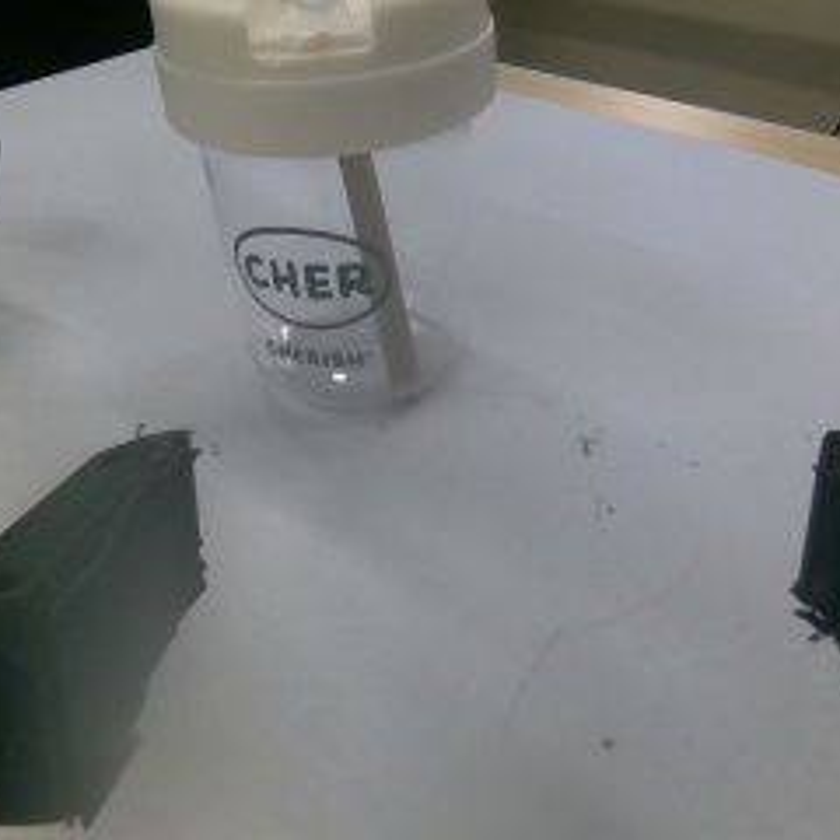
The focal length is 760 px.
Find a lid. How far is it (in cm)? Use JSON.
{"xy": [295, 78], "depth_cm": 15.4}
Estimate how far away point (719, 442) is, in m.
0.22
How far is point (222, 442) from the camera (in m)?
0.22
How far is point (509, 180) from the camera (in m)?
0.35
